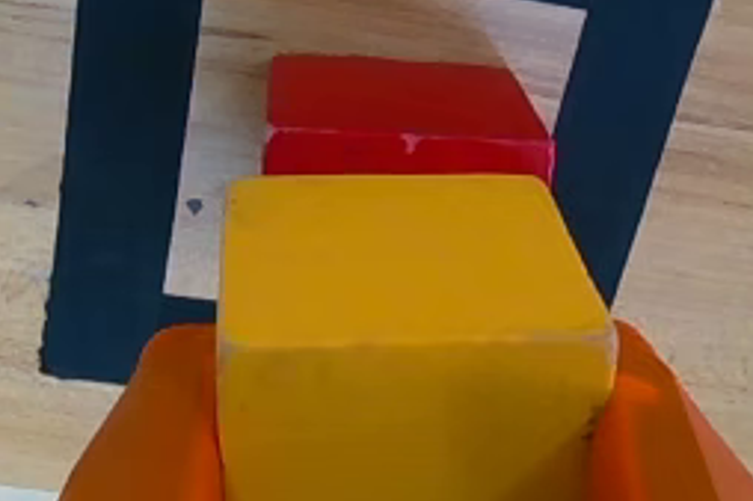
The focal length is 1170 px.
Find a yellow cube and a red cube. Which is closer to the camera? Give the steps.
Yellow cube: at (413, 321), depth: about 11.3 cm
Red cube: at (339, 114), depth: about 16.4 cm
Comparison: 11.3 < 16.4
Closer to the camera: yellow cube
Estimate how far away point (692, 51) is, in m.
0.195
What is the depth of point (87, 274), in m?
0.208
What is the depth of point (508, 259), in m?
0.124
